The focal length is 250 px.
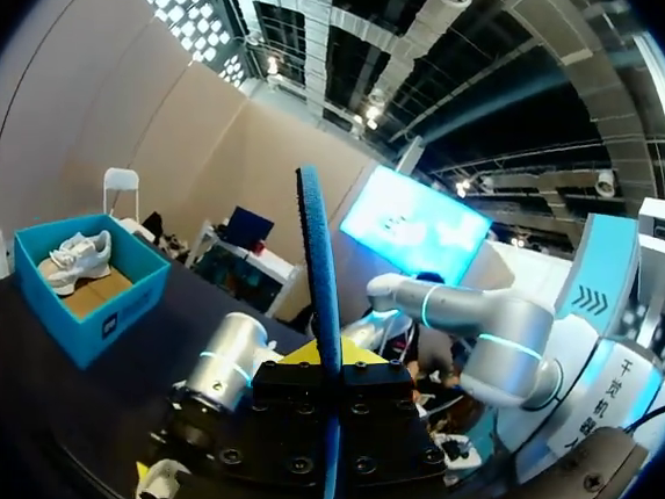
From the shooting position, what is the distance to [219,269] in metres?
1.712

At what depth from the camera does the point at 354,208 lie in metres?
1.974

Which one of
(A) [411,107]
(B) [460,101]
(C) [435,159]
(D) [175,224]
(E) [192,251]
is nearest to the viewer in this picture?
(E) [192,251]

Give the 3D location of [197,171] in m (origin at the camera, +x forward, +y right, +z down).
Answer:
(2.155, -1.381, -0.794)

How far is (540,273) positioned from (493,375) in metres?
2.843

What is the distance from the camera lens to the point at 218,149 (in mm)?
2186

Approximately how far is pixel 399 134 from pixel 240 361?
8.215 m

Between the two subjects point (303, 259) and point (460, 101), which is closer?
point (303, 259)

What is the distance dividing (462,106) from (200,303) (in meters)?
6.210

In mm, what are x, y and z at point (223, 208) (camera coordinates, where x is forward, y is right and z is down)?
(2246, -1083, -404)

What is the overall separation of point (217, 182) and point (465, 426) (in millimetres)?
3612

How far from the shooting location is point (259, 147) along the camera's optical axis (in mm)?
2184

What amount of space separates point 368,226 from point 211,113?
73.67 inches

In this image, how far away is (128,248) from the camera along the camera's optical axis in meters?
0.535

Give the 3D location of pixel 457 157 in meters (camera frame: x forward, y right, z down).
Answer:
(6.538, 3.896, -2.848)

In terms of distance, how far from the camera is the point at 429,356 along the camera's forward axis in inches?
69.34

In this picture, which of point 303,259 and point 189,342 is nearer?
point 189,342

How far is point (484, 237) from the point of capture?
4.649ft

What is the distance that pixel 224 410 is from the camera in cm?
30.2

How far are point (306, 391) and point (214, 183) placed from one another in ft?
8.384

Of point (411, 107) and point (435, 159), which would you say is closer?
point (411, 107)

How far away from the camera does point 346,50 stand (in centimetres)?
496.3

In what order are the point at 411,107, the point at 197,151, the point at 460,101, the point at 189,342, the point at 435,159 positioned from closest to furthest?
the point at 189,342, the point at 197,151, the point at 460,101, the point at 411,107, the point at 435,159
